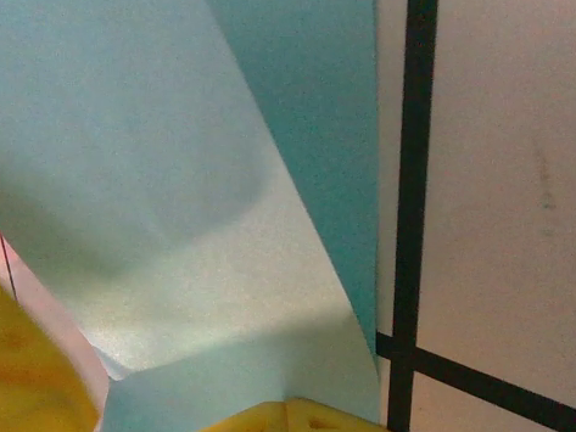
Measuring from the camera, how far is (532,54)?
0.049 meters

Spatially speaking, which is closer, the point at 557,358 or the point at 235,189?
the point at 557,358

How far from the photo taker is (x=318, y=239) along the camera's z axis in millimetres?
74

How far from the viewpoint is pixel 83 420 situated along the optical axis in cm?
7.7

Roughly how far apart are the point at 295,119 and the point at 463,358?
0.040 metres

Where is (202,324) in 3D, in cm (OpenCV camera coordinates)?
(-1.8, 2.3, 10.2)

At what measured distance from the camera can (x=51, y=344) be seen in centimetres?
8.0

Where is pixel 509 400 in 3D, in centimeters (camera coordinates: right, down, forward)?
(2.7, 2.3, 5.8)

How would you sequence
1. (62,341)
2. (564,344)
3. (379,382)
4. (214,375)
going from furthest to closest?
1. (62,341)
2. (214,375)
3. (379,382)
4. (564,344)

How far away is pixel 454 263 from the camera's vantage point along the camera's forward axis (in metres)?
0.060

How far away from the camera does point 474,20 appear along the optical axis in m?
0.052

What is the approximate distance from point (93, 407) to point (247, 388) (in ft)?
0.102

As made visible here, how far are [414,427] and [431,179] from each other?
3.7cm

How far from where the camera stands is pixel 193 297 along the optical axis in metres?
0.101

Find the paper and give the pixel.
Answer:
(133, 133)

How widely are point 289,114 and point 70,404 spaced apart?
2.22 inches

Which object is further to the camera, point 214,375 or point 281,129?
point 214,375

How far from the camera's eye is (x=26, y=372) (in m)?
0.074
